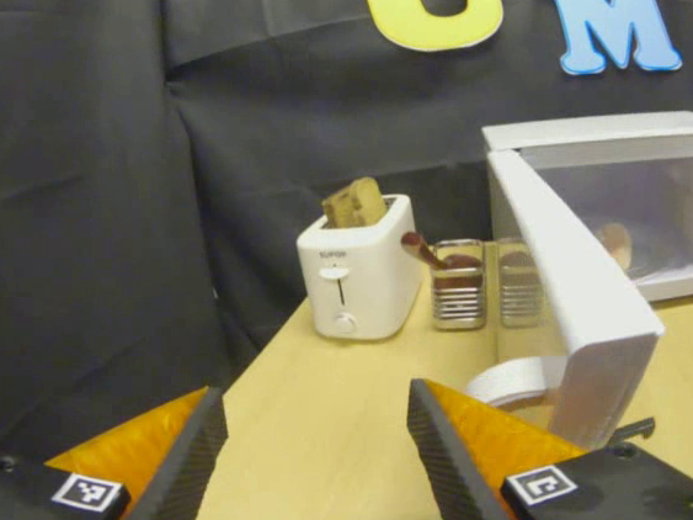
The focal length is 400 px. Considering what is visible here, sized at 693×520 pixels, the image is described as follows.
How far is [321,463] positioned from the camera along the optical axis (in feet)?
1.163

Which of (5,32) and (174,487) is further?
(5,32)

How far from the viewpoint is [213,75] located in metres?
0.781

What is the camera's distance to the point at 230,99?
802 mm

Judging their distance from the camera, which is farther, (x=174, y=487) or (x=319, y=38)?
(x=319, y=38)

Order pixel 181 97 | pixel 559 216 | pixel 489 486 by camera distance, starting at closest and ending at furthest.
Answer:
pixel 489 486, pixel 559 216, pixel 181 97

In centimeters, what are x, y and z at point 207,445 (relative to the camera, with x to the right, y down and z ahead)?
(-4.6, 7.5, 11.8)

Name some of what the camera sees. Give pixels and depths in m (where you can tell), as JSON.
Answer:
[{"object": "microwave oven", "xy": [689, 196]}, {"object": "light wooden table", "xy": [321, 492], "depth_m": 0.318}]

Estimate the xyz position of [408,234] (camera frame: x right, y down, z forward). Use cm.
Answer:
(7.3, -3.3, 46.1)

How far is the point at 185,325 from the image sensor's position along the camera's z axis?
32.75 inches

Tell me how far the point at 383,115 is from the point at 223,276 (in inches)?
23.78

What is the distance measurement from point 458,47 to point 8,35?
915 millimetres

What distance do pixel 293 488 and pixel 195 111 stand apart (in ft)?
2.834

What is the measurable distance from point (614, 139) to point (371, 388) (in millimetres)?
447

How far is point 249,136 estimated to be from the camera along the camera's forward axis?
2.740ft

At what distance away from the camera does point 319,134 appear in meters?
0.821

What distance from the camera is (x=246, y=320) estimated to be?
1050 mm

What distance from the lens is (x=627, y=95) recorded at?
66.1cm
